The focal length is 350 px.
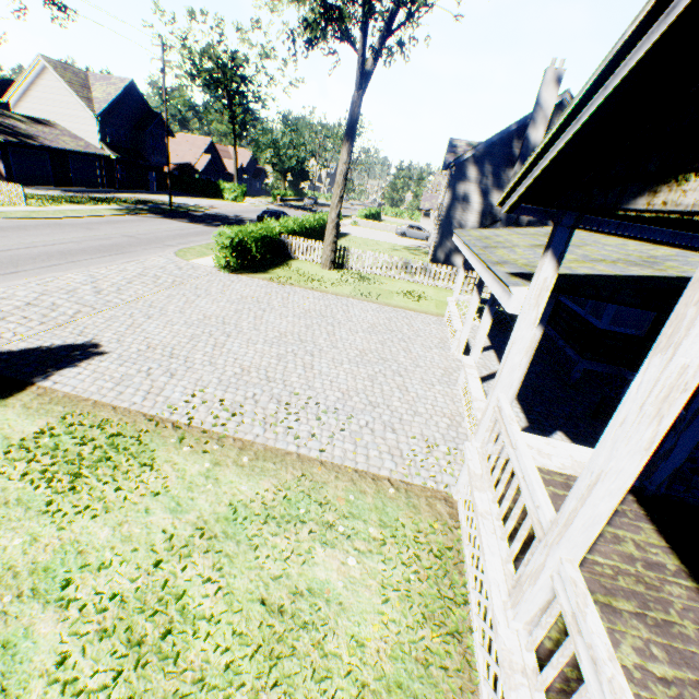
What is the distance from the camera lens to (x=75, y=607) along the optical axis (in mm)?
3633

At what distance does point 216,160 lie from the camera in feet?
189

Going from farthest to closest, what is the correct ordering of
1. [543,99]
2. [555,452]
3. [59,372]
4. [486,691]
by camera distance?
[543,99], [59,372], [555,452], [486,691]

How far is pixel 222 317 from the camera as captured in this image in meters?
11.2

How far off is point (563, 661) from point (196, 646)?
130 inches

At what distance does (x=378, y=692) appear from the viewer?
3395mm

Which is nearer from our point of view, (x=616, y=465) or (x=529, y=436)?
(x=616, y=465)

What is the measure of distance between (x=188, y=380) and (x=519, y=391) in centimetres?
853

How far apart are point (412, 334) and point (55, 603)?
10.8 meters

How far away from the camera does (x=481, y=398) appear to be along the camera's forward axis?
23.2ft

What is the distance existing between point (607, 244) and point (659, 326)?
263 cm

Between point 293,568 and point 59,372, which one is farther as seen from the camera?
point 59,372

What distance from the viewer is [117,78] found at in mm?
38562

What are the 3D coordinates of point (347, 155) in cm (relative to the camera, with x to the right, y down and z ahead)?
(-8, -966, 1742)

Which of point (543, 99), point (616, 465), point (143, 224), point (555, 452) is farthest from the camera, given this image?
point (143, 224)

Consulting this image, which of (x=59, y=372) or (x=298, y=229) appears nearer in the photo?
(x=59, y=372)

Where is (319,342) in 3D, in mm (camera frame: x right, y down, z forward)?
(-912, -216, 10609)

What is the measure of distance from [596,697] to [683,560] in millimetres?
3277

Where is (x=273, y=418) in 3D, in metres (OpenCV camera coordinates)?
(-1.51, 1.38, 6.95)

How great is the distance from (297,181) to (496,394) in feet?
262

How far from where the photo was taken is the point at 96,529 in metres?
4.41

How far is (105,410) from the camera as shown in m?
6.41

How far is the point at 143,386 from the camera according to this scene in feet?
23.8
